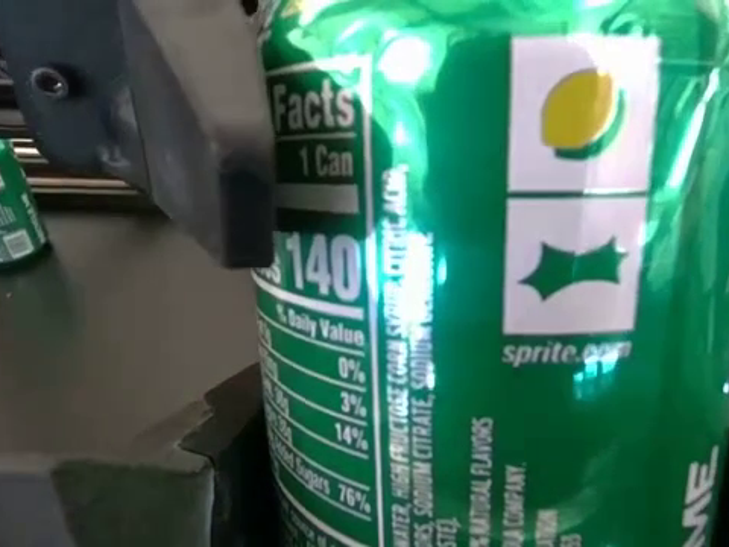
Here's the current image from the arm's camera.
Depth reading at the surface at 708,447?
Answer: 57 mm
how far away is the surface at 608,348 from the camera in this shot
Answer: 52 mm
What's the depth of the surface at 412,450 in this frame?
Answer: 57 mm
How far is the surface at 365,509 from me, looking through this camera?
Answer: 61 mm
